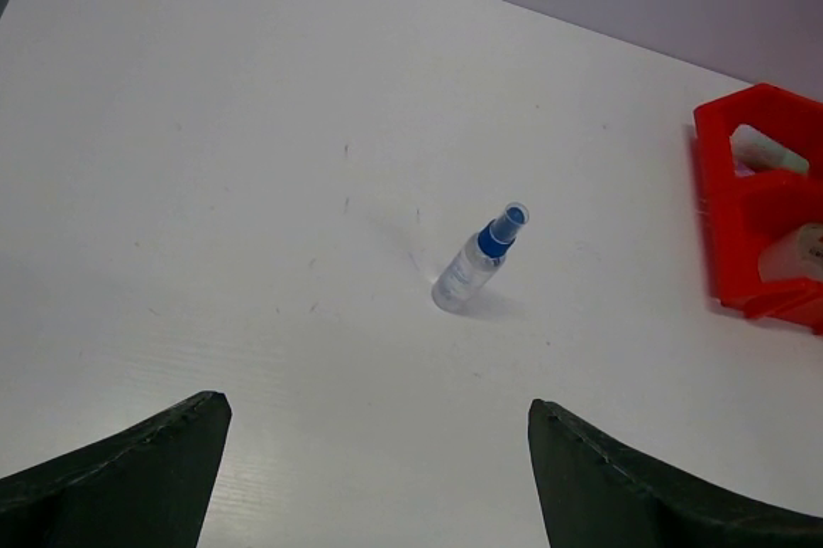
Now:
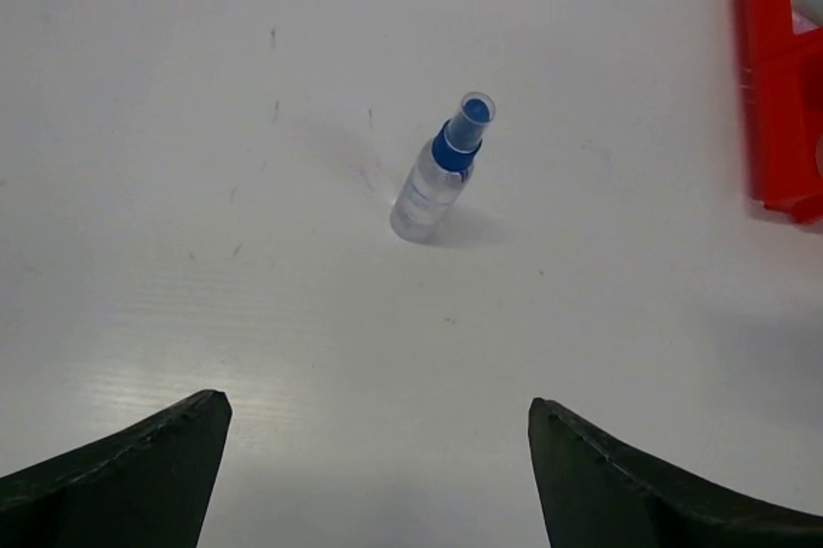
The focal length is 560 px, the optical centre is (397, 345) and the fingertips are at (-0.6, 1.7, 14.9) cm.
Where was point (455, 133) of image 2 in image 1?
[498, 229]
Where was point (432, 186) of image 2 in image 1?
[473, 268]
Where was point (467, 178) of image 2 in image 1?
[500, 264]
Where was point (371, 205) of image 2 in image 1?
[416, 281]
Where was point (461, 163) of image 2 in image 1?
[500, 252]
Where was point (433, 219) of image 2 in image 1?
[468, 295]
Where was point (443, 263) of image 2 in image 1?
[472, 330]
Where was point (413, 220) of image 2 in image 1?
[454, 294]
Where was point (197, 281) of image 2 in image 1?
[276, 333]
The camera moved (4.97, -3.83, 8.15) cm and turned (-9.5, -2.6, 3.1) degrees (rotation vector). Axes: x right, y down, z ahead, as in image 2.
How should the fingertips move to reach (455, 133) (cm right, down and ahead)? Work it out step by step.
In image 1: (498, 229)
Lens distortion: small
Without the rotation = (498, 229) rotated by (9.5, 2.6, -3.1) degrees = (521, 120)
Disparity in x = 521 - 455 = 66 px
Pixels from centre = 521 - 397 = 124 px
Depth = (focal length * move right - pixels from centre * move ahead) / disparity = (560 * 4.97 - 124 * 8.15) / 66 = (2783.2 - 1010.6) / 66 = 1772.6 / 66 = 26.9 cm
Right of the camera = (x - centre x) * depth / focal length = (455 - 397) * 26.9 / 560 = 2.8 cm
Down from the camera = (y - centre y) * depth / focal length = (133 - 345) * 26.9 / 560 = -10.2 cm
Offset = (right, down, depth) - fingertips = (2.8, -10.2, 26.9) - (-0.6, 1.7, 14.9) = (3.4, -11.9, 12.0) cm
Between the fingers? no
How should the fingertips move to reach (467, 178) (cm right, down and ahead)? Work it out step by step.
In image 1: (500, 264)
Lens distortion: small
Without the rotation = (500, 264) rotated by (9.5, 2.6, -3.1) degrees = (524, 158)
Disparity in x = 524 - 467 = 57 px
Pixels from centre = 524 - 397 = 127 px
Depth = (focal length * move right - pixels from centre * move ahead) / disparity = (560 * 4.97 - 127 * 8.15) / 57 = (2783.2 - 1035.05) / 57 = 1748.15 / 57 = 30.7 cm
Right of the camera = (x - centre x) * depth / focal length = (467 - 397) * 30.7 / 560 = 3.8 cm
Down from the camera = (y - centre y) * depth / focal length = (178 - 345) * 30.7 / 560 = -9.2 cm
Offset = (right, down, depth) - fingertips = (3.8, -9.2, 30.7) - (-0.6, 1.7, 14.9) = (4.4, -10.9, 15.8) cm
Between the fingers? no
